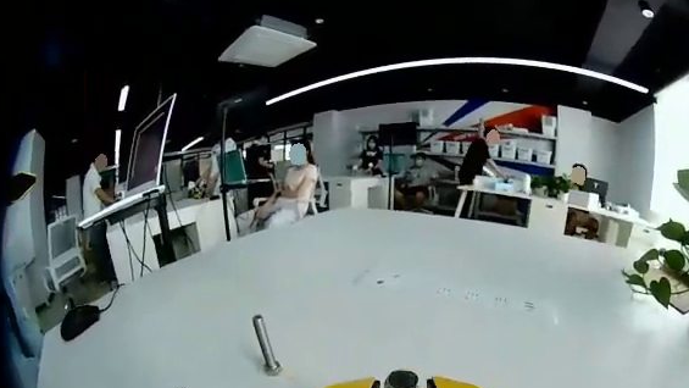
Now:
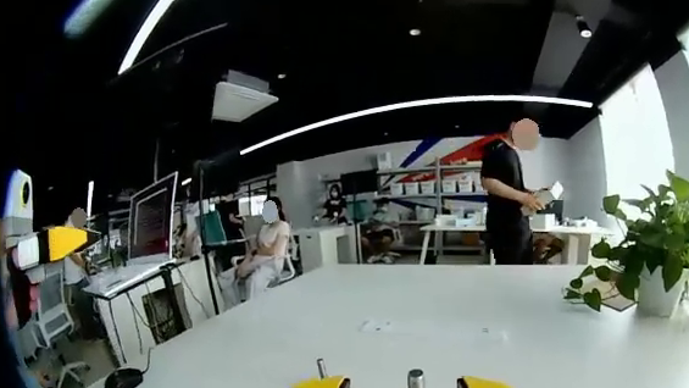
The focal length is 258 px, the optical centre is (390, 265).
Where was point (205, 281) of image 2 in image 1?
[221, 220]
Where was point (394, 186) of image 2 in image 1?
[434, 143]
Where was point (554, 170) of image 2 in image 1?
[600, 151]
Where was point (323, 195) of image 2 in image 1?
[360, 146]
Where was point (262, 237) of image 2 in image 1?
[288, 179]
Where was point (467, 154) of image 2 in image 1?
[513, 120]
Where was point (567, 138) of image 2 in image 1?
[618, 121]
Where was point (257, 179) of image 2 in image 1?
[294, 127]
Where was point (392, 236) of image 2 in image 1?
[426, 192]
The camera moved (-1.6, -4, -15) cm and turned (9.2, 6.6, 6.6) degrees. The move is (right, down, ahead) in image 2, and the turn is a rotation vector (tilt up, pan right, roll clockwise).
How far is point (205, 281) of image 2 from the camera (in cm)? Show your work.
Same point in image 1: (221, 220)
Lens distortion: too large to triangulate
Depth by eye ≈ 172.0 cm
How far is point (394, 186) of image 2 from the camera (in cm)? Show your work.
Same point in image 1: (434, 143)
Lens distortion: too large to triangulate
Depth by eye ≈ 441.2 cm
